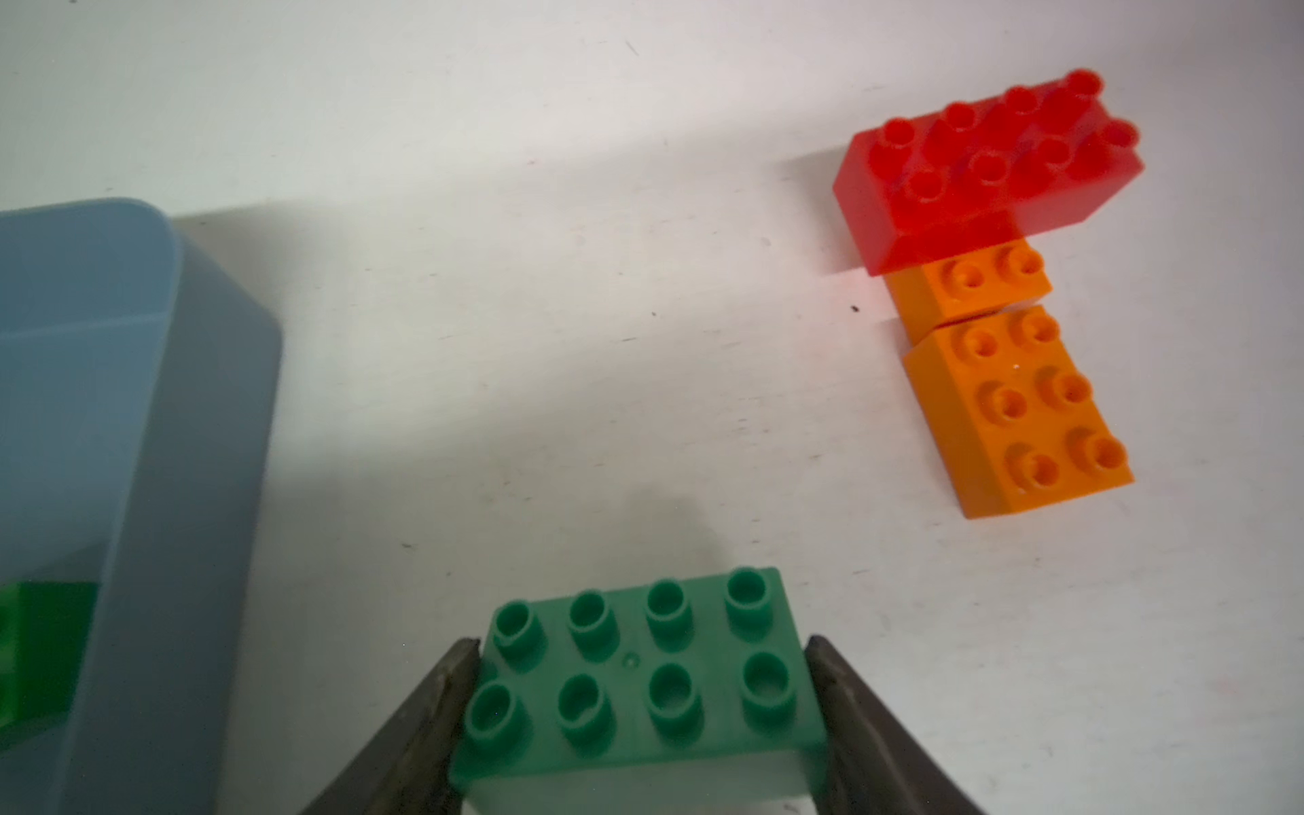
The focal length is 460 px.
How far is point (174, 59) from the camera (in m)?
0.20
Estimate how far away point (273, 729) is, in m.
0.12
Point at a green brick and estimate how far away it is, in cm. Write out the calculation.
Pixel: (663, 657)
Endpoints: (463, 721), (810, 677)
Apparent size = √((810 − 463)² + (721 − 677)²) = 350 px
Actual size ≈ 5.5 cm
Depth = focal length × actual size / apparent size = 460 × 5.5 / 350 = 7.2 cm
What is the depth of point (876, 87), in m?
0.17
